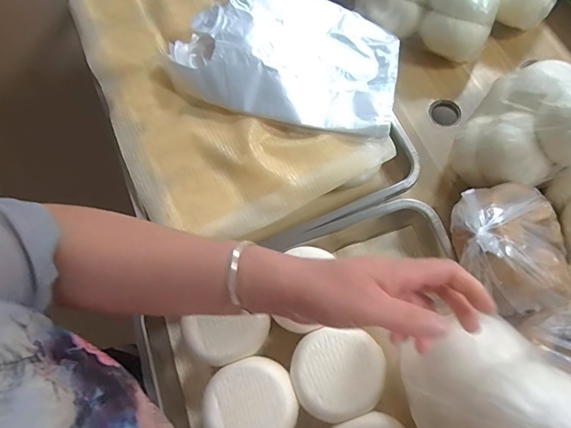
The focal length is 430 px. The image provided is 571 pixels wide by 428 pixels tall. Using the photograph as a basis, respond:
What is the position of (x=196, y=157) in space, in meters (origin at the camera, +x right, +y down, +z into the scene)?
(-0.123, -0.079, 0.617)

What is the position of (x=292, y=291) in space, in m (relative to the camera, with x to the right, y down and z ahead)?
(0.006, 0.052, 0.288)

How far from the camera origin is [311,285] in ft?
0.925

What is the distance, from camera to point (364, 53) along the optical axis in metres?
0.652

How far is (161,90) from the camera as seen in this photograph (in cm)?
67.4

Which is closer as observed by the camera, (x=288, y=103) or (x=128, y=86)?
(x=288, y=103)

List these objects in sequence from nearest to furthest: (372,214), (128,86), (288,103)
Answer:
(372,214)
(288,103)
(128,86)

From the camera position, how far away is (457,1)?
24.50 inches

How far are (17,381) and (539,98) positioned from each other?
1.930ft

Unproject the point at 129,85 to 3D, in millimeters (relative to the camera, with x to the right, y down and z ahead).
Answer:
(-239, -200, 691)

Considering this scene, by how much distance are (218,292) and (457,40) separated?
1.871ft

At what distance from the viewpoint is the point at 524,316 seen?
503mm

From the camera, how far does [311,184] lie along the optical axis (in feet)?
1.911

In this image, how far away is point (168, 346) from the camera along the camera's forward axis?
21.87 inches

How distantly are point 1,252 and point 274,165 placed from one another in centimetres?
36.9

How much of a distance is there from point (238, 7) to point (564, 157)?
0.488m

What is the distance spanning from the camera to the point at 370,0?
27.97 inches

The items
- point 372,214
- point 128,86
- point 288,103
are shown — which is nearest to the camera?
point 372,214

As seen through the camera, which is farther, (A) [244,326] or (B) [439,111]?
(B) [439,111]

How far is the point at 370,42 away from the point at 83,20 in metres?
0.482

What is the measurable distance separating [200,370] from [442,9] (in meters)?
0.614

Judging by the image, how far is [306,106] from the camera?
1.995ft

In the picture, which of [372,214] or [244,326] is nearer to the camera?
[244,326]
